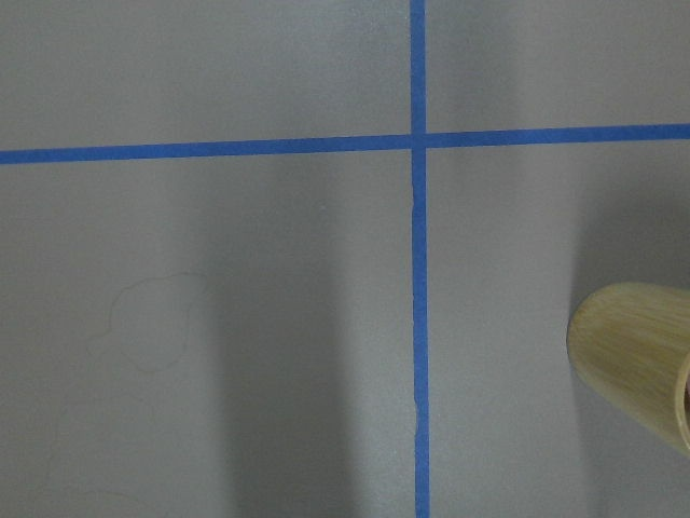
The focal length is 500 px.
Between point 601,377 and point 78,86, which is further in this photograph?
point 78,86

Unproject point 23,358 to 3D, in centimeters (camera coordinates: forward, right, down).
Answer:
(37.6, -24.5, 7.7)

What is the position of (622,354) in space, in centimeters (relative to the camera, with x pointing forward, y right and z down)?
(26.1, 14.5, 5.1)

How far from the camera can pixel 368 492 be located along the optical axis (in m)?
0.355

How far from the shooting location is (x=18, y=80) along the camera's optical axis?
0.367m

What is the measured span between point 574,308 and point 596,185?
0.084m

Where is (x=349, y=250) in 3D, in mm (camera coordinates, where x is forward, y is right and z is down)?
(350, 3, -5)

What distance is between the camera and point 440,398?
34.8cm

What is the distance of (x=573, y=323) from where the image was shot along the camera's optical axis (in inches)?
13.07

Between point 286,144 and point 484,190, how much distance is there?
0.462 ft

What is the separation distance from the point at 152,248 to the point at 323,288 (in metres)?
0.129

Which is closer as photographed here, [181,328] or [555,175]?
[555,175]

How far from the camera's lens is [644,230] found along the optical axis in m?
0.331

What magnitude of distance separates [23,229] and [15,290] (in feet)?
0.154

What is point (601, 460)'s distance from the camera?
339 millimetres

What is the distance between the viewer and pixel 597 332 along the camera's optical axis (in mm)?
294

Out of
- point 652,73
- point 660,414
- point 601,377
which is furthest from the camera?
point 652,73

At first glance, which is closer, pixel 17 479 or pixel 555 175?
pixel 555 175

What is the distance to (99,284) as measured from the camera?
368 millimetres

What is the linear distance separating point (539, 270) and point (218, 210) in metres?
0.227

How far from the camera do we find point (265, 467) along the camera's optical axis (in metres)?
0.362

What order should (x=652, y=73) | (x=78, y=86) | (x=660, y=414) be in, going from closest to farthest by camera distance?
(x=660, y=414)
(x=652, y=73)
(x=78, y=86)

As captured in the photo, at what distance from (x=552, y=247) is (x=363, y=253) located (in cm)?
12.7
